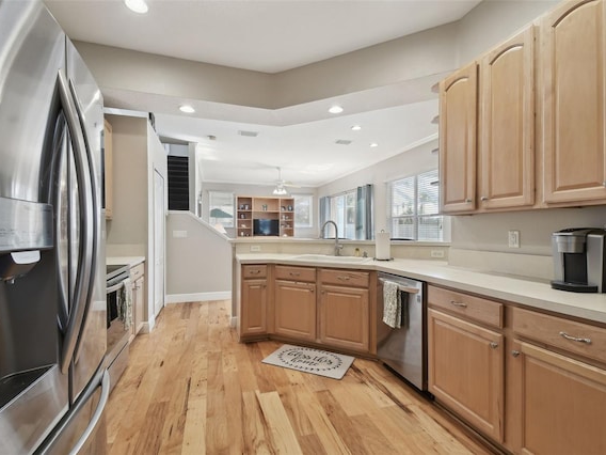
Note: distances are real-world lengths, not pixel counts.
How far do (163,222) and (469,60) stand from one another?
4233mm

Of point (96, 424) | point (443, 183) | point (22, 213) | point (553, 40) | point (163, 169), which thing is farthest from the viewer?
point (163, 169)

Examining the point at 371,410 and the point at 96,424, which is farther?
the point at 371,410

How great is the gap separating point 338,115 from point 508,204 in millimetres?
1962

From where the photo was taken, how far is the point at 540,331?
1.40 m

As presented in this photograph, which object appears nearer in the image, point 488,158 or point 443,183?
point 488,158

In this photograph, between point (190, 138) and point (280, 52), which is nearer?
point (280, 52)

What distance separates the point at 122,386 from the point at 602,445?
2.86m

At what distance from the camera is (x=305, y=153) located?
6036 mm

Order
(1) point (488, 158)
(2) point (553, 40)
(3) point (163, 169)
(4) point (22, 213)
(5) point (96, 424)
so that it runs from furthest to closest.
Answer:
1. (3) point (163, 169)
2. (1) point (488, 158)
3. (2) point (553, 40)
4. (5) point (96, 424)
5. (4) point (22, 213)

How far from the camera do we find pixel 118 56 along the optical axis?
2620mm

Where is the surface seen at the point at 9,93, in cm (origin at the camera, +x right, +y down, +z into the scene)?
(-57, -26, 58)

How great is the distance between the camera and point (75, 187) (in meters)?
0.81

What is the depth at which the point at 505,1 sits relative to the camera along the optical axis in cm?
204

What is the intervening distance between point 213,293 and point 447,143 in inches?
164

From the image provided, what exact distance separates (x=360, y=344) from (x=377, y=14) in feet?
8.86

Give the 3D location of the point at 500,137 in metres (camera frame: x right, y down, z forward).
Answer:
(1.25, -0.57, 1.91)

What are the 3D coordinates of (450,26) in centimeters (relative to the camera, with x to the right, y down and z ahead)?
(116, -158, 238)

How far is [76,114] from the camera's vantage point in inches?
31.6

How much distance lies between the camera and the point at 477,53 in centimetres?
223

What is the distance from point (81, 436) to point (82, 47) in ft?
9.77

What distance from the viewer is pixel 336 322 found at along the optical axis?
287cm

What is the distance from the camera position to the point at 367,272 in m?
2.73
